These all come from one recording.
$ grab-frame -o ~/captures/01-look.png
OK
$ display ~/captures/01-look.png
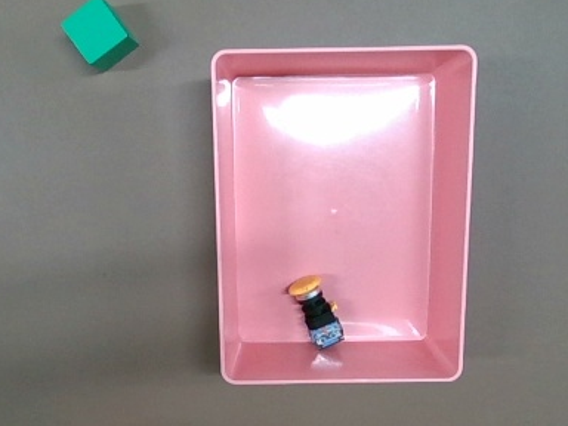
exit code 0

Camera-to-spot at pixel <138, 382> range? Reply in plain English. About 26.3 inches from the camera.
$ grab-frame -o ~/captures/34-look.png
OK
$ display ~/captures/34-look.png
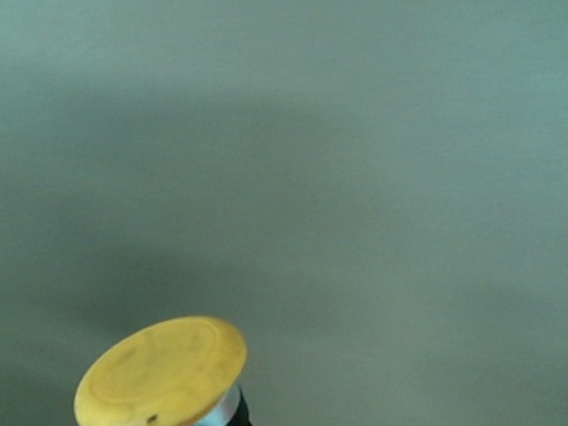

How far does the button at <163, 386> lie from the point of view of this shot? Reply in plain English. About 4.7 inches.
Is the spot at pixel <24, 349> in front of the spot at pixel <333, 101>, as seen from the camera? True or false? false
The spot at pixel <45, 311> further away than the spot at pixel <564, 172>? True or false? true
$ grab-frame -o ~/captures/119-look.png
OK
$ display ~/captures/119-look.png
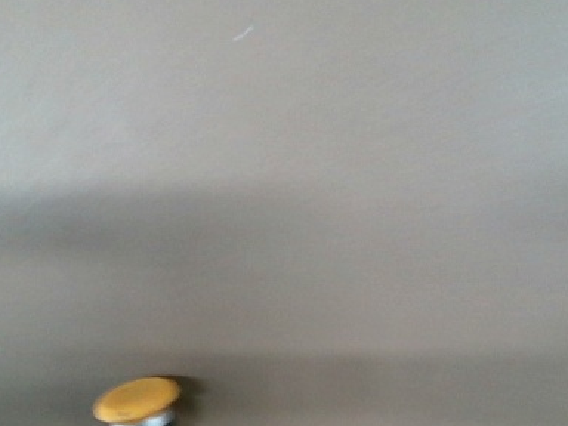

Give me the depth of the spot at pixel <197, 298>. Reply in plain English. Close to 11.2 inches.
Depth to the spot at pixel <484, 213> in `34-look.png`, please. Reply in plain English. That's 11.4 inches.
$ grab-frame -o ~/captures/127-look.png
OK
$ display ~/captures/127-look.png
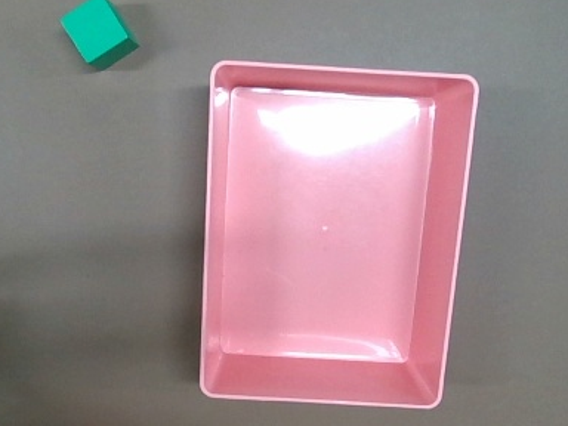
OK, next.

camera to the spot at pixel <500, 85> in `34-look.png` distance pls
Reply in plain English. Looks like 10.9 inches.
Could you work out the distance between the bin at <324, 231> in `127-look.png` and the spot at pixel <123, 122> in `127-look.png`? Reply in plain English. That's roughly 9.8 inches.
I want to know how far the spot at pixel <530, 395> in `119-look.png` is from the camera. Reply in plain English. Around 10.5 inches.
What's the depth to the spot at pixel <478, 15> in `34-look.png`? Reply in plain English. About 10.7 inches.
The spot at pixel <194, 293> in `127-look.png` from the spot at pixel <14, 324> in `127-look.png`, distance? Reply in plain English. Roughly 8.5 inches in a straight line.
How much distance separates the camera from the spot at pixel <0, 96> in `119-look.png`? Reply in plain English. 11.2 inches, roughly.
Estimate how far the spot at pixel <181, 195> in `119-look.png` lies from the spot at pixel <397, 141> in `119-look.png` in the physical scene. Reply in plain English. My estimate is 4.1 inches.
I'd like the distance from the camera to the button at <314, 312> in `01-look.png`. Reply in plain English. Close to 24.8 inches.
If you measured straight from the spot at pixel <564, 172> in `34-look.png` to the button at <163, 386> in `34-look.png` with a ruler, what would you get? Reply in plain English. Best guess: 9.2 inches.
